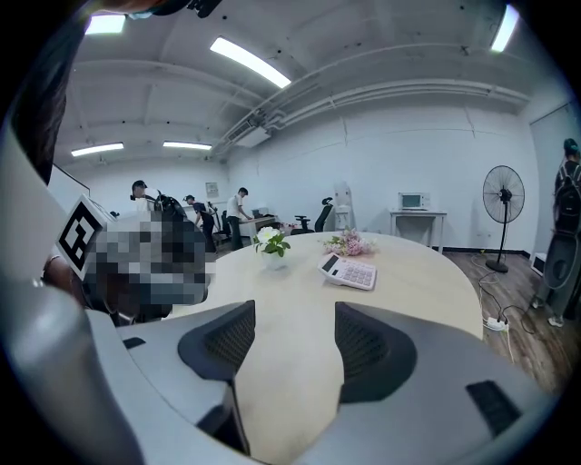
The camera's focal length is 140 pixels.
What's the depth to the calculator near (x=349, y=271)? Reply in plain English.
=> The calculator near (x=349, y=271) appears at a camera distance of 0.37 metres.
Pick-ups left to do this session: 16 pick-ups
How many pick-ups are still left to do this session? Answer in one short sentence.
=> There are 16 pick-ups left to do this session.
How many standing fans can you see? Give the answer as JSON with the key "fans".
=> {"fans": 1}
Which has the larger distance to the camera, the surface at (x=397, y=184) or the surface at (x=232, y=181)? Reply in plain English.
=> Of the pair the surface at (x=397, y=184) and the surface at (x=232, y=181), the one farther out is the surface at (x=232, y=181).
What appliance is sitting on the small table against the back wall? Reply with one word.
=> Microwave
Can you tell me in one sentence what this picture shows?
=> A gripper reaches over a pale round table holding flowers and a pink calculator, in a white-walled room with several people, a standing fan and a small table by the wall.
